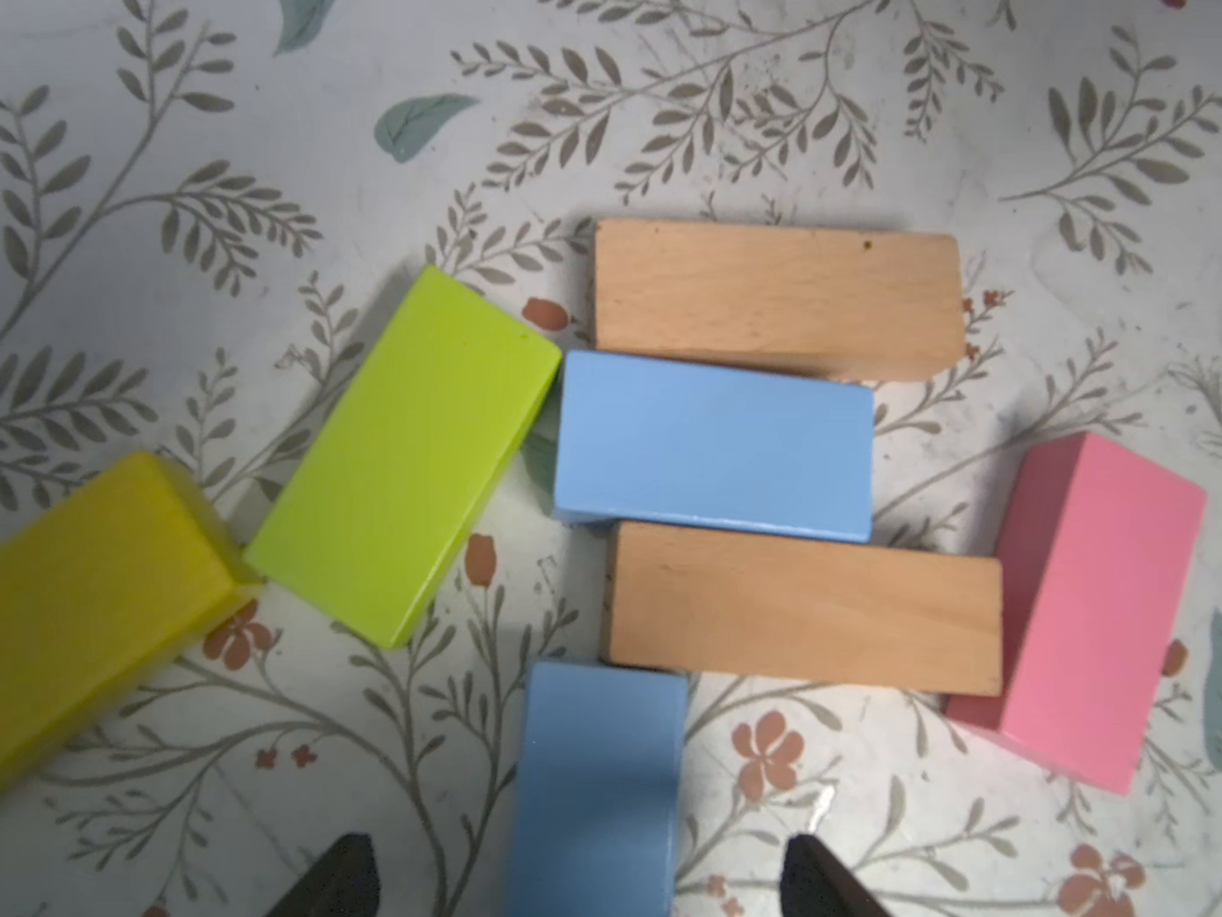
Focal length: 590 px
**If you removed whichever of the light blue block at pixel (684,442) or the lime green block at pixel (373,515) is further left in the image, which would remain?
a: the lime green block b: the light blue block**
b

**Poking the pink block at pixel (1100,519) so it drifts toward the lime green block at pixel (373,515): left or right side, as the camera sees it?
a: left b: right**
b

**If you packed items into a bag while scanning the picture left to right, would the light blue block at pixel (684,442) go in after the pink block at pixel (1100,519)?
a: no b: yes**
a

